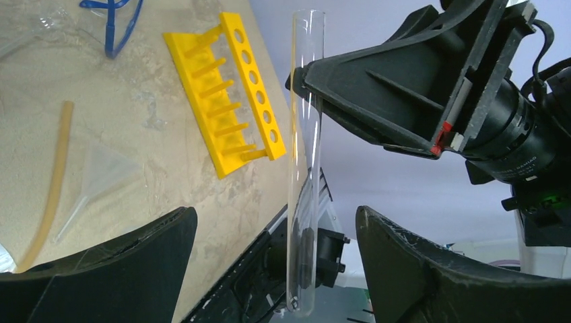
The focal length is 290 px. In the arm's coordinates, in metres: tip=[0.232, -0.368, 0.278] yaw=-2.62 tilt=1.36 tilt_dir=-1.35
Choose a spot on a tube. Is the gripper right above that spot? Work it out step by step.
Tube: pixel (304, 120)
Spot straight below the gripper: (68, 244)
Offset right in the picture ≈ -0.002 m
Offset up in the picture ≈ 0.046 m
Picture right, in the arm's axes = (cos(yaw), sin(yaw)) = (cos(-2.62), sin(-2.62)) = (-0.867, -0.498)
Picture up, in the arm's axes = (-sin(yaw), cos(yaw)) = (0.498, -0.867)
Move = offset right × picture right + offset up × picture up = -0.002 × (-0.867, -0.498) + 0.046 × (0.498, -0.867) = (0.025, -0.039) m
Goal = tip + move = (0.232, -0.368) + (0.025, -0.039) = (0.257, -0.407) m
Distance to move = √(0.025² + (-0.039)²) = 0.046 m
Lined up (within 0.02 m)? 0.046 ≥ 0.02, so no
